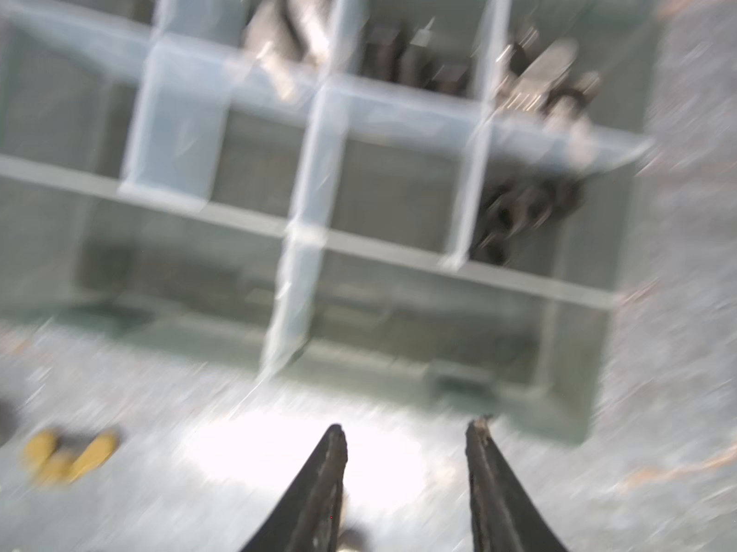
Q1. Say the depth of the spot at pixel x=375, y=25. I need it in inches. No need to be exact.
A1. 6 in.

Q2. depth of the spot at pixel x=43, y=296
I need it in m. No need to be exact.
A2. 0.21 m.

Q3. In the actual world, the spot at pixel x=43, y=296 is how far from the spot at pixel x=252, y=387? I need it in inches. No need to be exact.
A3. 5 in.

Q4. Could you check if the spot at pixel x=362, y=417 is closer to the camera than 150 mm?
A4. No.

